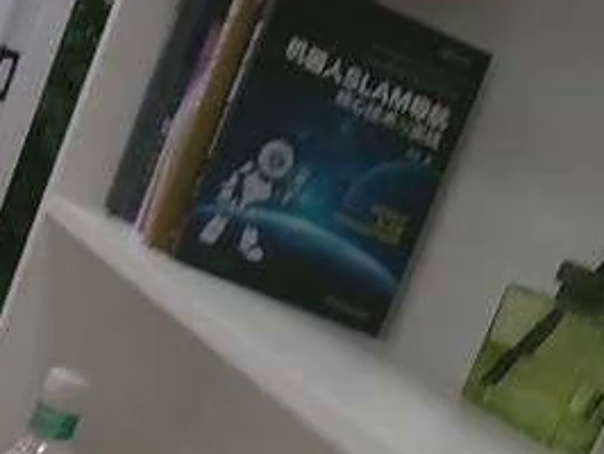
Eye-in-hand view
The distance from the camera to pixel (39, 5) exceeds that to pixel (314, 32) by 41.4 centimetres.
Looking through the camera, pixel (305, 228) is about 28.5 centimetres away.
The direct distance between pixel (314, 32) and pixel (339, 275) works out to 7.6 centimetres.
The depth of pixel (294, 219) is 28.4 centimetres.
